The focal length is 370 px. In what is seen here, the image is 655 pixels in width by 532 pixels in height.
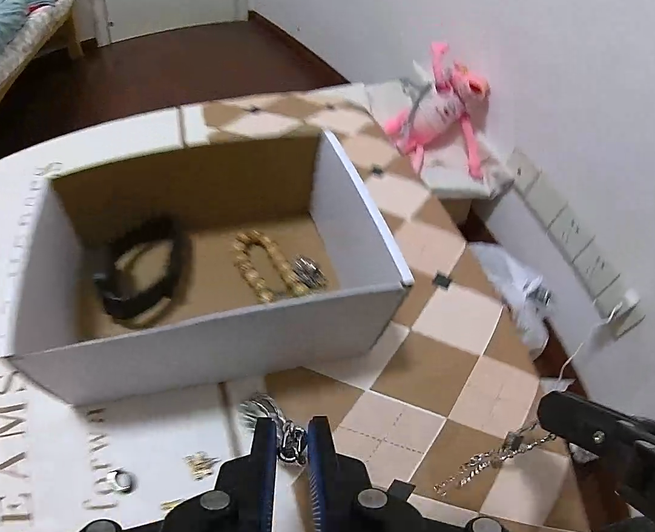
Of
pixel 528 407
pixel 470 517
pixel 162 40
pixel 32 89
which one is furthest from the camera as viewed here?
pixel 162 40

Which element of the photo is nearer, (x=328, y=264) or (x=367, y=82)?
(x=328, y=264)

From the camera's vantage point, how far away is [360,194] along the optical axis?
0.190m

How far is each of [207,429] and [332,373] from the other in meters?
0.076

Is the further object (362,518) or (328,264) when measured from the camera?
(328,264)

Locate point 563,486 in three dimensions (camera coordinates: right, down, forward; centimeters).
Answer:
(16.2, 13.3, 17.7)

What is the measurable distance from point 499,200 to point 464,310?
0.690m

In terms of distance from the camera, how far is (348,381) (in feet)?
0.659

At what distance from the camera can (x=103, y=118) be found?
1.121 metres

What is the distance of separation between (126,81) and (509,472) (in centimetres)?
178.9

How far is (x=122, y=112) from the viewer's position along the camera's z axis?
115.4cm

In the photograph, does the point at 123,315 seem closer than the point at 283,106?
Yes

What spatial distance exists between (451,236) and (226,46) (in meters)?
1.868

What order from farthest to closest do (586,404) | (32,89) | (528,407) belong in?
(32,89)
(528,407)
(586,404)

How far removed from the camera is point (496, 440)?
7.53 inches

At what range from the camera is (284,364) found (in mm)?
192

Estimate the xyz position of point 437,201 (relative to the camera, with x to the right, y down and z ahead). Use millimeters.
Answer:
(97, -58, 314)

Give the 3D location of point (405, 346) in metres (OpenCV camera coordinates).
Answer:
(0.049, 0.048, 0.221)

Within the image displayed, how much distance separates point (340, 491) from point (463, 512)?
14.3 cm

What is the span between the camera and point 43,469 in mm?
134

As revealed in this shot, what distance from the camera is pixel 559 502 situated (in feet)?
0.556

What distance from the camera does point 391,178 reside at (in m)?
0.322

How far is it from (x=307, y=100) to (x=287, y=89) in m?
1.101
